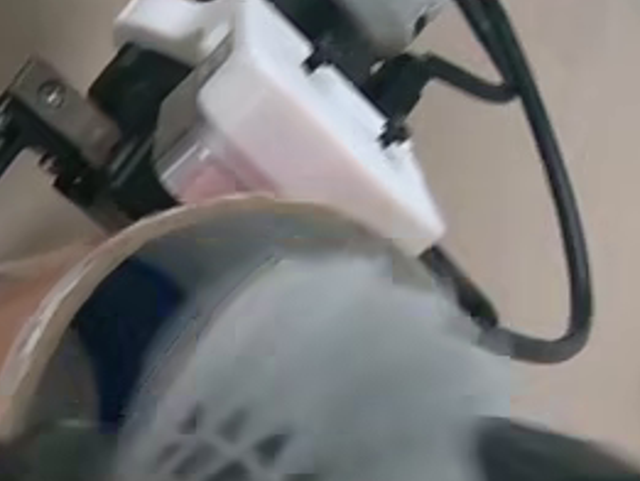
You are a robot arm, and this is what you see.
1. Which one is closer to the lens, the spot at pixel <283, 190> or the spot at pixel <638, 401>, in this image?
The spot at pixel <283, 190>
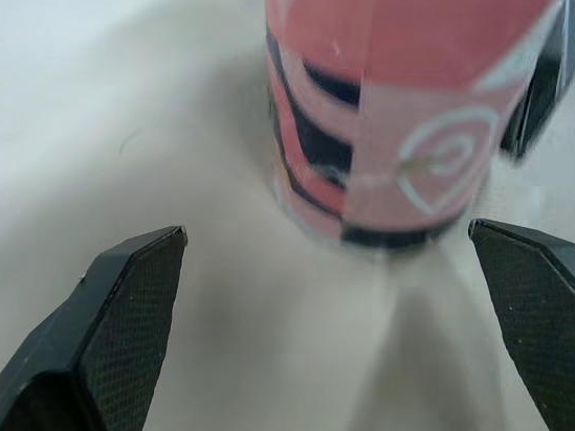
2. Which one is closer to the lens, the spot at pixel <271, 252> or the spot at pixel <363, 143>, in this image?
The spot at pixel <363, 143>
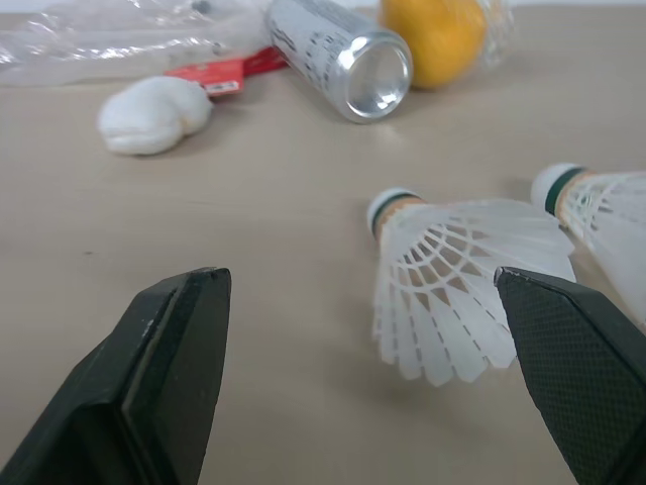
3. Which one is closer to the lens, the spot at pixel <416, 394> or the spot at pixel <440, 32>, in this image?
The spot at pixel <416, 394>
